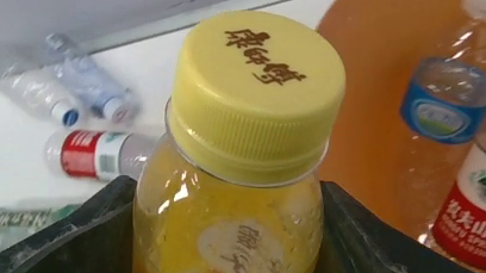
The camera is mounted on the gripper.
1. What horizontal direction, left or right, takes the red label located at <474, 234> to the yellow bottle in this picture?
Left
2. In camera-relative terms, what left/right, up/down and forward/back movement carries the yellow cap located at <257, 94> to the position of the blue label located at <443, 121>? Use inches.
6.1 inches to the right, 0.2 inches down and 11.7 inches forward
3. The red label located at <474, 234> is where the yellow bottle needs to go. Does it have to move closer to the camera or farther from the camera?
Farther
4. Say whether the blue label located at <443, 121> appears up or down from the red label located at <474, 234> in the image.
Up
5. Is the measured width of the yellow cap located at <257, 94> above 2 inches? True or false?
False
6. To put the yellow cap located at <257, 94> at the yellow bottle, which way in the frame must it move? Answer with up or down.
Down
